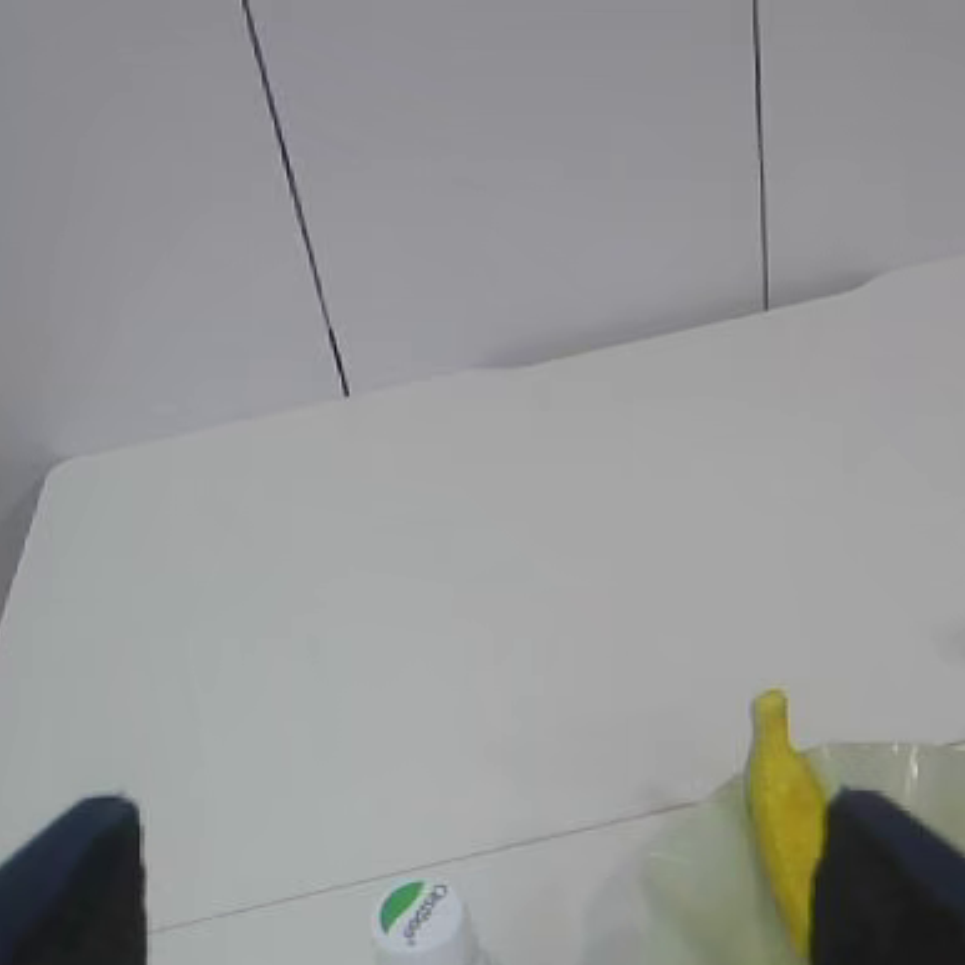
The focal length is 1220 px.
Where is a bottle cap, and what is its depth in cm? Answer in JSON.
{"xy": [427, 946], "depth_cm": 37.9}
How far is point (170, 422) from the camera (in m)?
1.120
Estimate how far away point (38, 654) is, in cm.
87.3
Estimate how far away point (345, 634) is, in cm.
82.8
